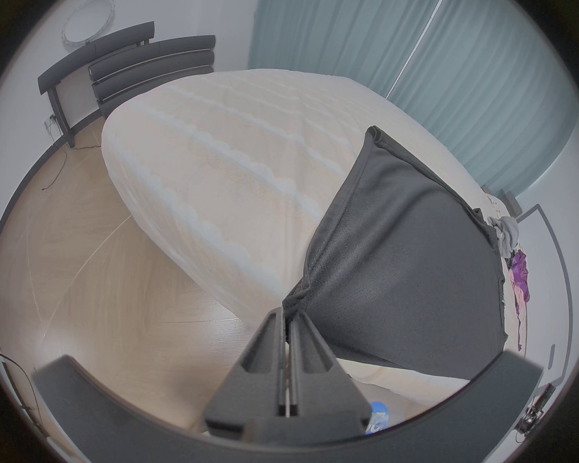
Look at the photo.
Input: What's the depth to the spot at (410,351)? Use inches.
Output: 4.5 in
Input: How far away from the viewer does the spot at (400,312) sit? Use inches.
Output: 5.0 in
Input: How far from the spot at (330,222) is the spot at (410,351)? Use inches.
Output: 6.3 in
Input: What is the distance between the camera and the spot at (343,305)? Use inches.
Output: 4.6 in
